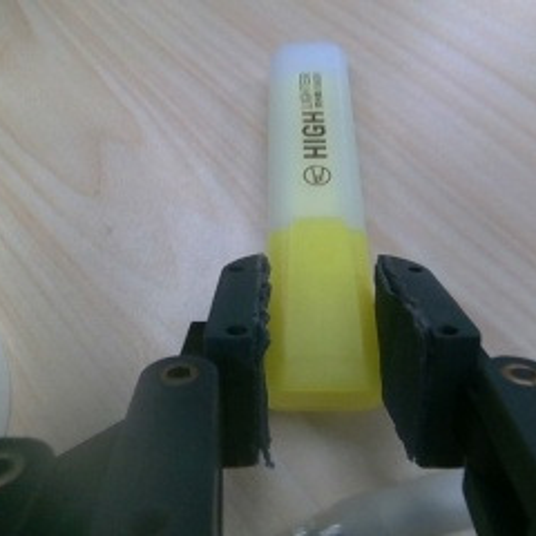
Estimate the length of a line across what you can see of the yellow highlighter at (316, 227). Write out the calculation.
Physical size ≈ 2.2 cm
Opposite edges: (268, 231), (364, 225)
Apparent size = √((364 − 268)² + (231 − 225)²) = 96 px
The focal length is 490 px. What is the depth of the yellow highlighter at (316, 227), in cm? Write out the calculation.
Depth = focal length × physical size / apparent size = 490 × 2.2 / 96 = 11.2 cm
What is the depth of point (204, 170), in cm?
15.1
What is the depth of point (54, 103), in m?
0.17
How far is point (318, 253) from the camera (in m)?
0.10
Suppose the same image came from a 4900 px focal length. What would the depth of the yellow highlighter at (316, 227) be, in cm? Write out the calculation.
Depth = focal length × physical size / apparent size = 4900 × 2.2 / 96 = 112.3 cm
